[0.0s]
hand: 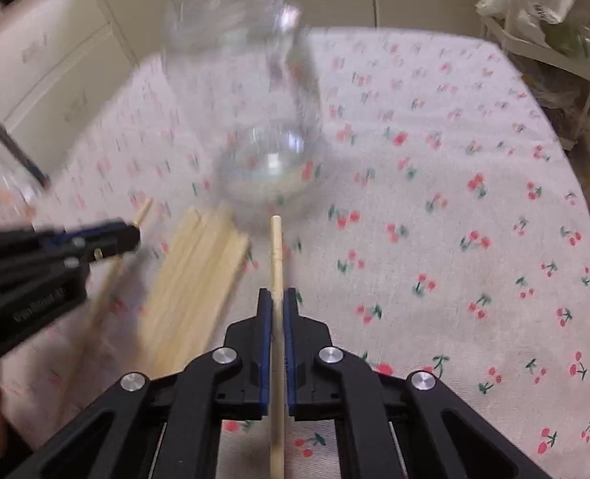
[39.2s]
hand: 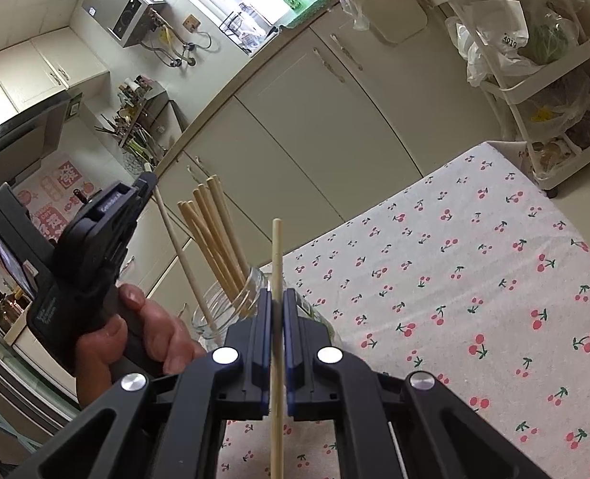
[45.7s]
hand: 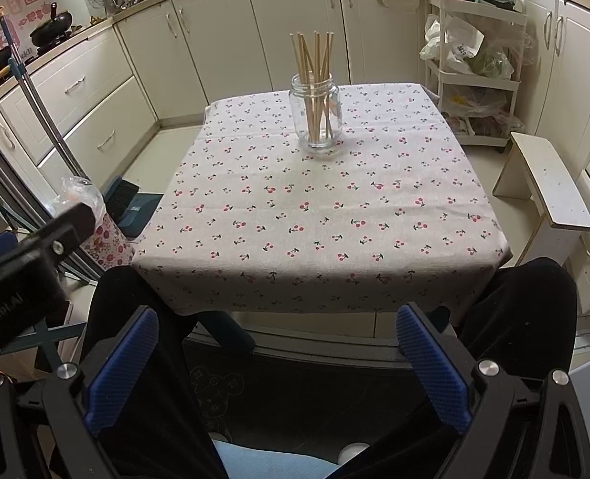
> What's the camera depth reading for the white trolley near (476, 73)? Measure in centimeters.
roughly 78.5 cm
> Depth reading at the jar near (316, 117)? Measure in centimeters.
roughly 44.2 cm
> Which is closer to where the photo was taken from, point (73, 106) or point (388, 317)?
point (388, 317)
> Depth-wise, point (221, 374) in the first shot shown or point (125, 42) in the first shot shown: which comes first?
point (221, 374) in the first shot shown
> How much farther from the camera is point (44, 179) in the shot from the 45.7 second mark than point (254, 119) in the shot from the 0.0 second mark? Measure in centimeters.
70.0 cm
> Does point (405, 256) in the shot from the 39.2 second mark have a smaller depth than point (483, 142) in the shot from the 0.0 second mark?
no
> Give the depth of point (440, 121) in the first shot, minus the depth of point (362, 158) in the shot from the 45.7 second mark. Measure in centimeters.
-25.8 cm
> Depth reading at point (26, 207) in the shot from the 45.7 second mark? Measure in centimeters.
roughly 44.3 cm
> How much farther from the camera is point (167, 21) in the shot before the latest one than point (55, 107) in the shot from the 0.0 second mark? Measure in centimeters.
44.6 cm
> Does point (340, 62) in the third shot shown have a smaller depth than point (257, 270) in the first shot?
no
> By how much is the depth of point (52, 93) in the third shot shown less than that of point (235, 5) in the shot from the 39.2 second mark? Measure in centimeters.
42.1 cm
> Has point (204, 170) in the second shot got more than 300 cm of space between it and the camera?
no
